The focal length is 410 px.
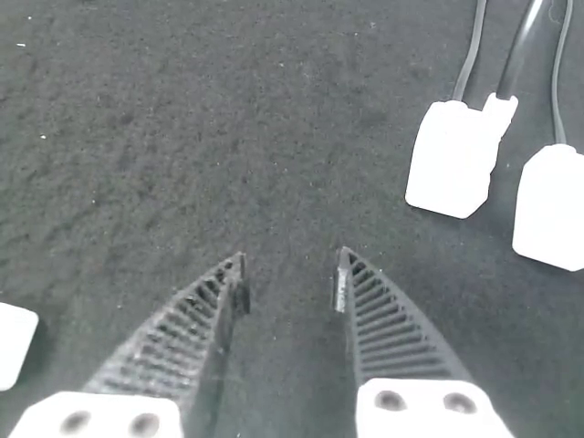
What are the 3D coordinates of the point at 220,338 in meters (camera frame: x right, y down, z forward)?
(-0.017, 0.031, 0.104)

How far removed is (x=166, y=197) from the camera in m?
0.190

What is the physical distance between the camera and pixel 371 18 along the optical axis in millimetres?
237

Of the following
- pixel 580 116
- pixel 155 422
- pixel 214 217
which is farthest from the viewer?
pixel 580 116

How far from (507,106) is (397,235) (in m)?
0.075

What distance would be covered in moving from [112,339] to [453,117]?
166mm

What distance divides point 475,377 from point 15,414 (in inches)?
6.84

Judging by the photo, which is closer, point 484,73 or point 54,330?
point 54,330

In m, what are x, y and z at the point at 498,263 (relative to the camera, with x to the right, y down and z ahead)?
(0.091, 0.022, 0.178)

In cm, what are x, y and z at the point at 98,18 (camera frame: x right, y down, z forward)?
(-10.7, -11.0, 23.6)

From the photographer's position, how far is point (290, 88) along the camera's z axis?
0.216 meters

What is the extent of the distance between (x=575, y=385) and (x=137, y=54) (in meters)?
0.254

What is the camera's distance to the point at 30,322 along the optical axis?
16.3 centimetres

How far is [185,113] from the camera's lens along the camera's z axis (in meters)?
0.209

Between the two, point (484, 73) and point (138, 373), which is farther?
point (484, 73)

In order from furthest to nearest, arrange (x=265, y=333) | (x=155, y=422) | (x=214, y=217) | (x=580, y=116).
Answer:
(x=580, y=116), (x=214, y=217), (x=265, y=333), (x=155, y=422)

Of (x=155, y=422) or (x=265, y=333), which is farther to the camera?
(x=265, y=333)

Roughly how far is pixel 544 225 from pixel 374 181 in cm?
7.2

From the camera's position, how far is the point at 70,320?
0.167 m

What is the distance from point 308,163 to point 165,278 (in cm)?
8.3

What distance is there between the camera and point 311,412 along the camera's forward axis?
0.506 ft

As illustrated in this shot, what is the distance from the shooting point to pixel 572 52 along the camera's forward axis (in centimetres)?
22.8

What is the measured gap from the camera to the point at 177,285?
173 millimetres
